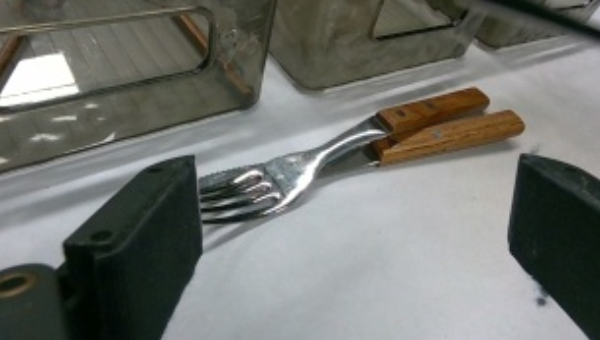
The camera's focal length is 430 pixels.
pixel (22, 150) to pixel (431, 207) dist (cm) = 17.3
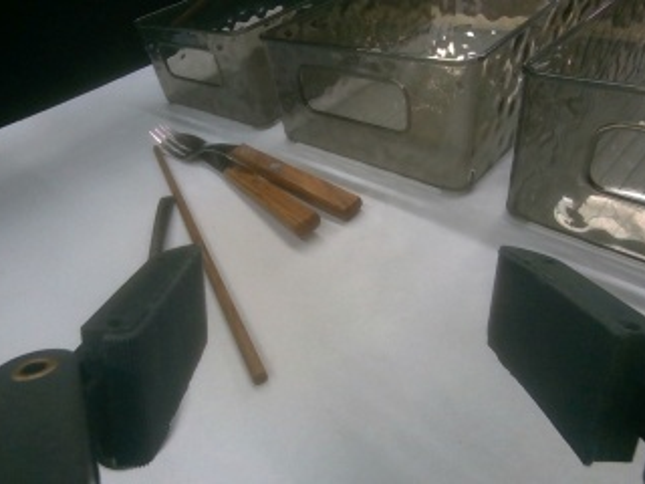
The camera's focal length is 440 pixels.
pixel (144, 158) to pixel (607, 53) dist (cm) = 32.4
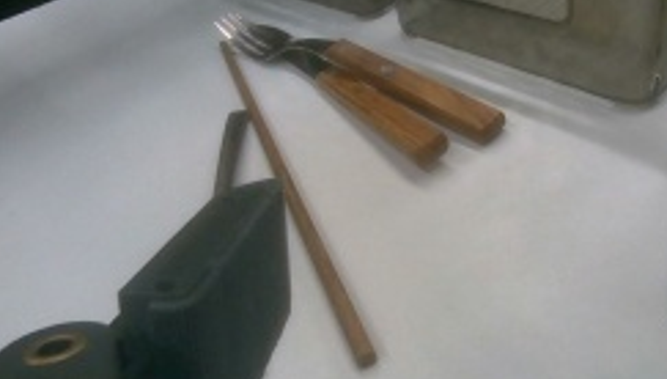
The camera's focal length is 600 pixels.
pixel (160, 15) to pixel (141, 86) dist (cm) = 9.9
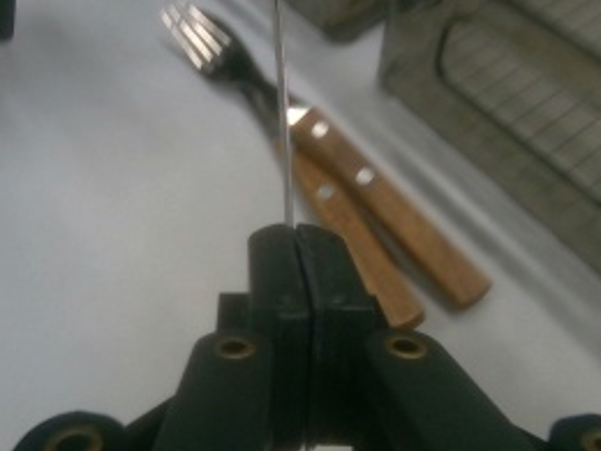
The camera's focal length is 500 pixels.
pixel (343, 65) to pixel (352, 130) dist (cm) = 4.0
